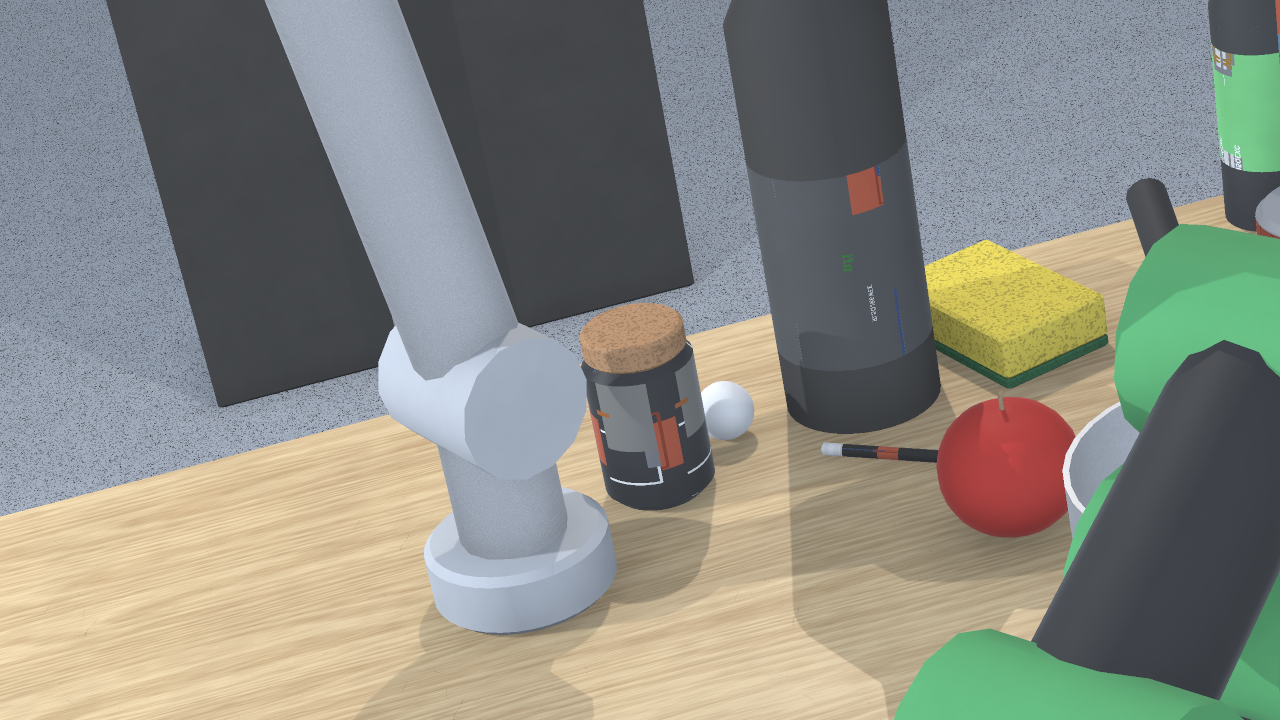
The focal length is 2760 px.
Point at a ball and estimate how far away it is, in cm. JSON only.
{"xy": [727, 410], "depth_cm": 152.8}
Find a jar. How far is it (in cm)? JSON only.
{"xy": [646, 406], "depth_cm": 145.7}
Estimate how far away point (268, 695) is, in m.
1.397
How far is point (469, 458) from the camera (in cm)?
135.6
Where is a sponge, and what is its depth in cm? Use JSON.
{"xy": [1010, 314], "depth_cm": 155.4}
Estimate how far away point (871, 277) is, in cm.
148.8
